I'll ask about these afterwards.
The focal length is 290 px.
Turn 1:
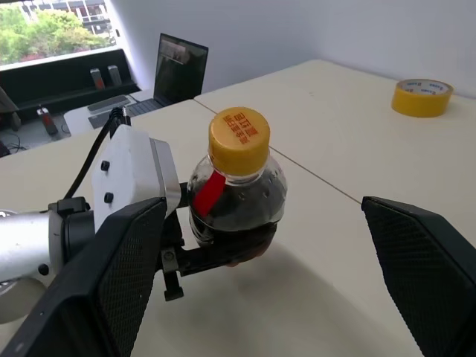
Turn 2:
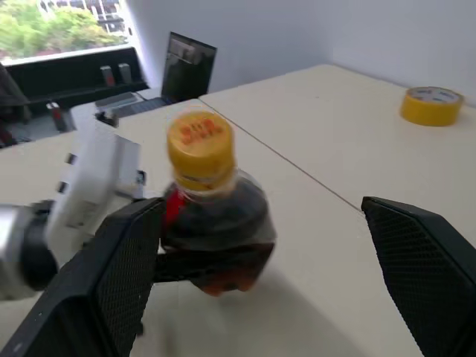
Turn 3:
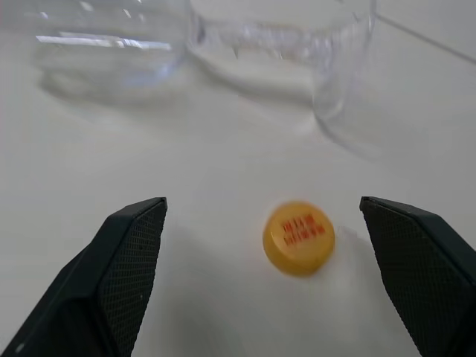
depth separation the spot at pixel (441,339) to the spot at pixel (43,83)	98 mm
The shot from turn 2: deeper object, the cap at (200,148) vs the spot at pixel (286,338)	the spot at pixel (286,338)
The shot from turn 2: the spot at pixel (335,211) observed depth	314 mm
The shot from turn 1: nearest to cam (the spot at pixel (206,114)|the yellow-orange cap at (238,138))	the yellow-orange cap at (238,138)
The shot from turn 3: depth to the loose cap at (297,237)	110 mm
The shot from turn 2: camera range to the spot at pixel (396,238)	82 mm
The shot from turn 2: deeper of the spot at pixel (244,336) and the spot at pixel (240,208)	the spot at pixel (244,336)
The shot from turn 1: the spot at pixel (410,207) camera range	82 mm
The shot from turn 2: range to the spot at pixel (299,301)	236 mm
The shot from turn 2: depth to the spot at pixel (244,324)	224 mm
